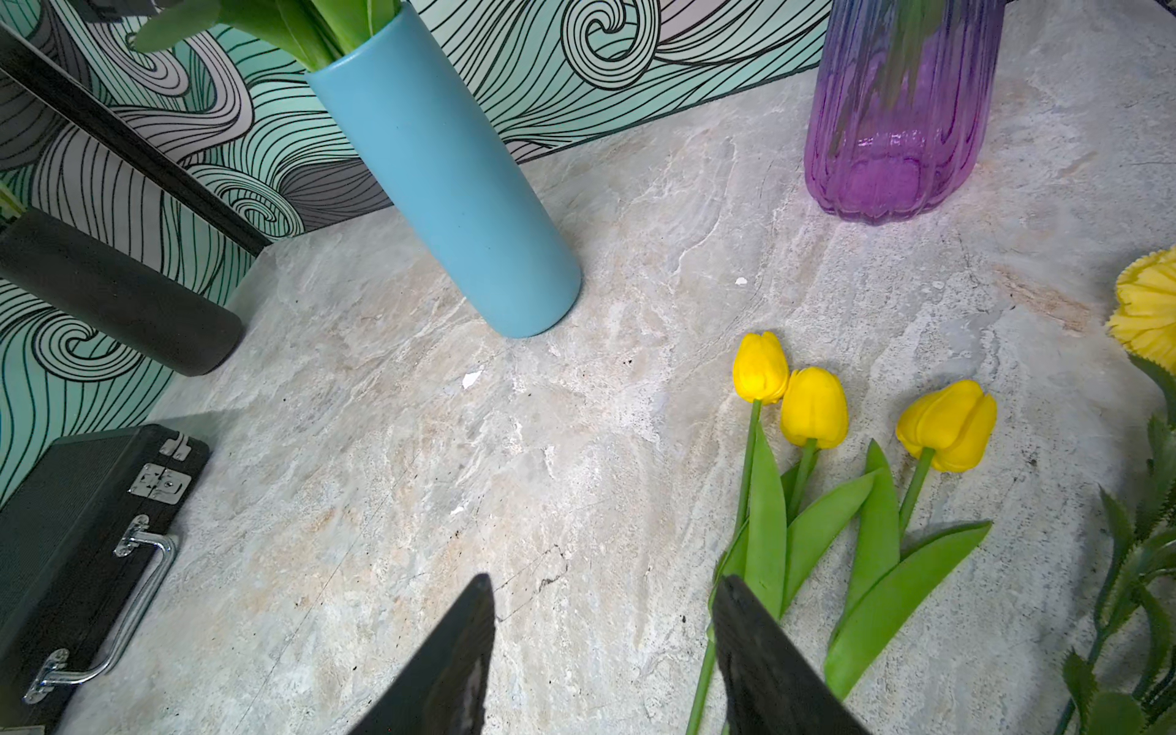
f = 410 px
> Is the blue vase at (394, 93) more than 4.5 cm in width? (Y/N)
Y
